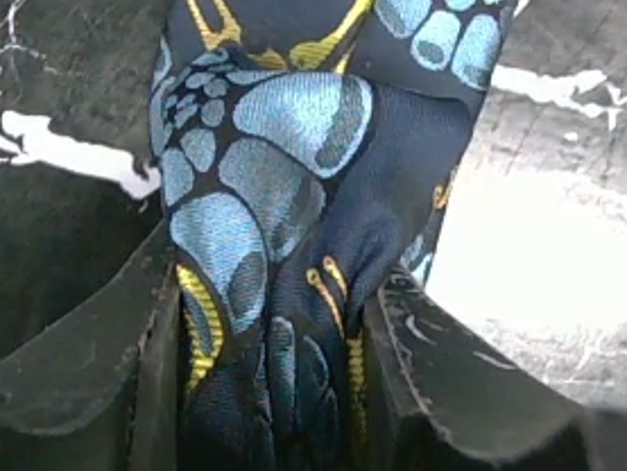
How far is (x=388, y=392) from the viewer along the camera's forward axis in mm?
84

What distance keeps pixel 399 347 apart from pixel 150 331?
1.06 inches

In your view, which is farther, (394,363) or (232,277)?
(232,277)

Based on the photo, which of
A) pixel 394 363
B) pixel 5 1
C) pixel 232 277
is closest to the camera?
pixel 394 363

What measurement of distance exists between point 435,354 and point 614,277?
0.08 metres

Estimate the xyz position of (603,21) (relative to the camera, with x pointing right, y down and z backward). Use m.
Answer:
(0.055, -0.041, -0.165)

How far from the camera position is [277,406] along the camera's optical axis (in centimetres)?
12.0

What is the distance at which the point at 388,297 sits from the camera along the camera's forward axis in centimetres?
11.2

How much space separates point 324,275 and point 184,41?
0.06m

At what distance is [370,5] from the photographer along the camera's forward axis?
0.15m

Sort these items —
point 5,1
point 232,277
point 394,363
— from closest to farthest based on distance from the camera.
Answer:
point 394,363, point 232,277, point 5,1

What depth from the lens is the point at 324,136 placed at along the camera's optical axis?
4.70 inches

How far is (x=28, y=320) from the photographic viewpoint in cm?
15.3

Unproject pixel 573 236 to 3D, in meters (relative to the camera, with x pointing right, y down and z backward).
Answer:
(0.048, 0.000, -0.164)

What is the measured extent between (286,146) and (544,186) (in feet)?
0.21

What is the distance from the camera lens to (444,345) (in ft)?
0.31

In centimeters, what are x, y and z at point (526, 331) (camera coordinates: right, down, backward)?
(3.8, 1.7, -16.3)

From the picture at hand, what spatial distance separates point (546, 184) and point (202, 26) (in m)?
0.07

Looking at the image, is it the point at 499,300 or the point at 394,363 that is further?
the point at 499,300

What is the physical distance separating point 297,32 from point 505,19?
1.43 inches

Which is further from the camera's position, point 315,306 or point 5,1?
point 5,1

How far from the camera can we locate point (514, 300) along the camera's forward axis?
16.3 cm

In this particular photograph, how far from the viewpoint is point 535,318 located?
163 millimetres
